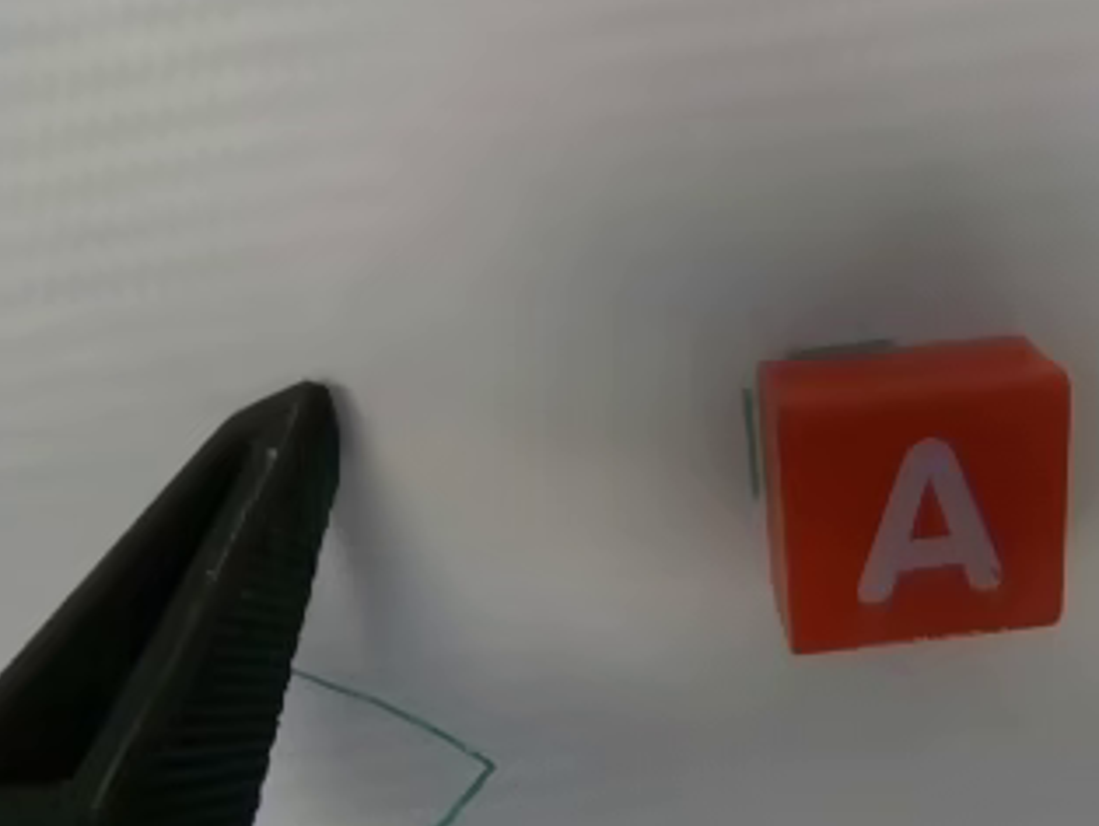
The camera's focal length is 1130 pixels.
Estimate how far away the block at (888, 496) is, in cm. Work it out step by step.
Real size ~ 3.1 cm
Edge pixels: (767, 509), (1067, 478)
Apparent size = sqrt((1067 - 767)**2 + (509 - 478)**2) = 302 px
Distance = focal length * real size / apparent size = 1130 * 3.1 / 302 = 11.6 cm
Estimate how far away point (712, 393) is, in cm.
12.5
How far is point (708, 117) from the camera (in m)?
0.11
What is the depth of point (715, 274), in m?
0.12
